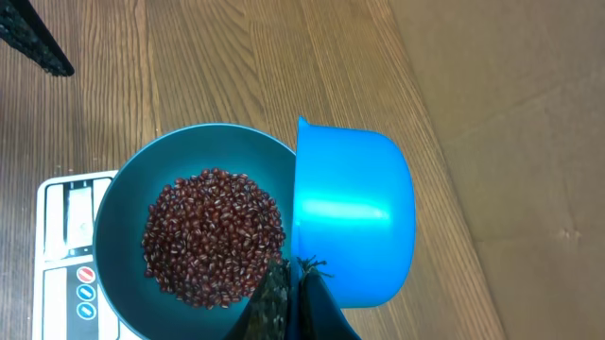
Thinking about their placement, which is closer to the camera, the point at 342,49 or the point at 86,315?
the point at 86,315

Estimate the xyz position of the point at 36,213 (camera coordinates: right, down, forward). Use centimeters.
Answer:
(-23.8, 4.1, 27.5)

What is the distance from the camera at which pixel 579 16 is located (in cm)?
29.3

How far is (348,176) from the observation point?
100 millimetres

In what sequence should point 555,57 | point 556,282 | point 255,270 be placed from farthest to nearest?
point 556,282 → point 555,57 → point 255,270

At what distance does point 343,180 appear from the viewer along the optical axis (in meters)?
0.099

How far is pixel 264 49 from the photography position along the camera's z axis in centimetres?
40.9

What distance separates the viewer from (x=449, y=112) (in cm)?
43.4

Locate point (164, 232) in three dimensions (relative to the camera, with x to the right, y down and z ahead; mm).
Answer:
(-115, 55, 259)

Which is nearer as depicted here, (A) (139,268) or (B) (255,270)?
(A) (139,268)

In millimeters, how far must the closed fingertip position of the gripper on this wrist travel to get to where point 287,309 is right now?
27

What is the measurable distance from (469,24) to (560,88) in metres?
0.141

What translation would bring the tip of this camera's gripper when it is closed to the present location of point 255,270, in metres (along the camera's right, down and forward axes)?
(-0.039, 0.057, 0.179)

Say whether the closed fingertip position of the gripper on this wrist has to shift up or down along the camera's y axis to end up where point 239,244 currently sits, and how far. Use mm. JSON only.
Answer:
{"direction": "down", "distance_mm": 32}

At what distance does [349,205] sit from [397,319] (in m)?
0.317

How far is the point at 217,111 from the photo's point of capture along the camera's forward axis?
36.0cm

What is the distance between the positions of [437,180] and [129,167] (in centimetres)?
38.2

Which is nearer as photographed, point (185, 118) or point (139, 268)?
point (139, 268)

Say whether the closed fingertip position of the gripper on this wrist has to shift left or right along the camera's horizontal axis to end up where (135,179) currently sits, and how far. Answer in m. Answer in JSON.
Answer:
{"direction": "left", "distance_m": 0.126}

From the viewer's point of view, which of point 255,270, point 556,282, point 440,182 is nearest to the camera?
point 255,270

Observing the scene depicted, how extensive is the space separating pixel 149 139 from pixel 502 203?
1.383 ft

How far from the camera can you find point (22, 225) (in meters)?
0.270

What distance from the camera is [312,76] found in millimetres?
420

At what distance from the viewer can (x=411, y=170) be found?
0.424m

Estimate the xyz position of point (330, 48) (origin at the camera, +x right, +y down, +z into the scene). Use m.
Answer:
(0.045, -0.174, 0.446)

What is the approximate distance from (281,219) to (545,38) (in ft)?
1.093

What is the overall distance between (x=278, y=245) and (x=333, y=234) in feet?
0.661
